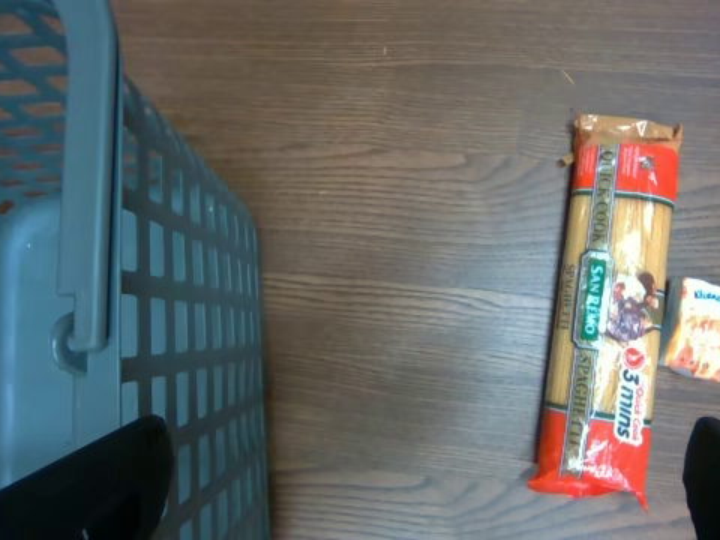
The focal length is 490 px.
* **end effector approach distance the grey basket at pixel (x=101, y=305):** 2.8 inches
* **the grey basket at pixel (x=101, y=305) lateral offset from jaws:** 4.3 inches left
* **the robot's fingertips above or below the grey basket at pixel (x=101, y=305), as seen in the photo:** below
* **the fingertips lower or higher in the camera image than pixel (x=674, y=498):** higher
